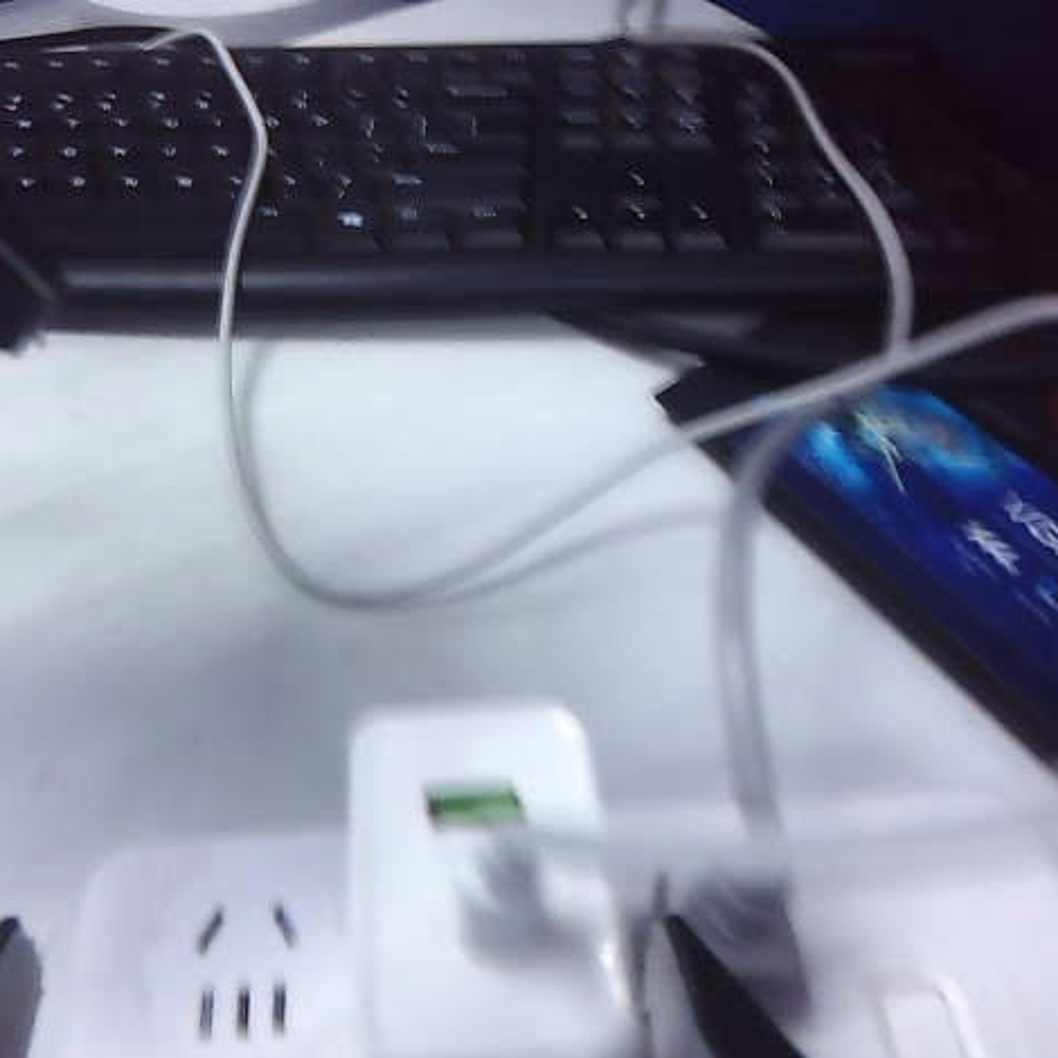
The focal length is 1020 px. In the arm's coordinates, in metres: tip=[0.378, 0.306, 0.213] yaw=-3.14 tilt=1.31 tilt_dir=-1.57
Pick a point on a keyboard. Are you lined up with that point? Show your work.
Keyboard: pixel (599, 174)
Spot straight below the gripper: (364, 1035)
Error right in the image ≈ 0.055 m
Error up in the image ≈ 0.286 m
Image right, in the arm's axes = (cos(yaw), sin(yaw)) = (cos(-3.14), sin(-3.14)) = (-1.000, -0.002)
Image up, in the arm's axes = (-sin(yaw), cos(yaw)) = (0.002, -1.000)
Move = error right × image right + error up × image up = 0.055 × (-1.000, -0.002) + 0.286 × (0.002, -1.000) = (-0.054, -0.286) m
Goal = tip + move = (0.378, 0.306) + (-0.054, -0.286) = (0.324, 0.020) m
Distance to move = √((-0.054)² + (-0.286)²) = 0.291 m
Lined up (within 0.02 m)? 0.291 ≥ 0.02, so no
